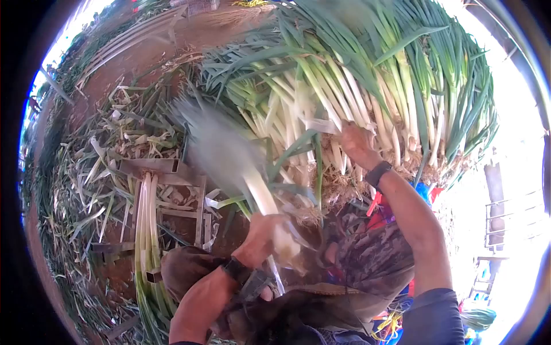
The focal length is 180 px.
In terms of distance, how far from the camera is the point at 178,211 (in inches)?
27.96

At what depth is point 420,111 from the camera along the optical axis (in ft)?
1.589

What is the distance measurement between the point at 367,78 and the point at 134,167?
950mm

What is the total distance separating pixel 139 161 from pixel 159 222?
30.1 centimetres

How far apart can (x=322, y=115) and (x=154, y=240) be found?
2.416 ft

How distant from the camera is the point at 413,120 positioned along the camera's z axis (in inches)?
19.69

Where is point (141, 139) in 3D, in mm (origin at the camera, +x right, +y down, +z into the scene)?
(-753, -186, 661)

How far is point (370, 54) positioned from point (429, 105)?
29.1 centimetres

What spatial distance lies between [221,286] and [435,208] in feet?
4.184

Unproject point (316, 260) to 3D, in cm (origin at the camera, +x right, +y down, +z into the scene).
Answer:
(12.4, 37.3, 70.6)

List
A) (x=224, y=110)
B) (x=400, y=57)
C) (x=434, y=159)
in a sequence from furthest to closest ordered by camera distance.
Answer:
1. (x=224, y=110)
2. (x=434, y=159)
3. (x=400, y=57)

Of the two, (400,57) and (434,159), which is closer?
(400,57)

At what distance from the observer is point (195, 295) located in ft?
0.773

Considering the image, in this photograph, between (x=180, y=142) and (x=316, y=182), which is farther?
(x=180, y=142)

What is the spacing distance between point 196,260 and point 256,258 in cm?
12.2

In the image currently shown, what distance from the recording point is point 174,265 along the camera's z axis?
265 mm

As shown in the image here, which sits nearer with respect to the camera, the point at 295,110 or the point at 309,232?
the point at 295,110

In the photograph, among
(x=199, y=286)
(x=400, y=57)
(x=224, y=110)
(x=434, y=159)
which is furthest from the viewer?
(x=224, y=110)

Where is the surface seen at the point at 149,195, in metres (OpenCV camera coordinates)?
(-0.521, 0.074, 0.509)

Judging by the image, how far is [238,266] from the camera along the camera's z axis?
28.8cm

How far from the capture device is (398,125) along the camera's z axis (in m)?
0.543

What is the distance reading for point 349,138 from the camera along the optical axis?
402 mm

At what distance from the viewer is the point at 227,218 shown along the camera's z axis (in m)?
0.726
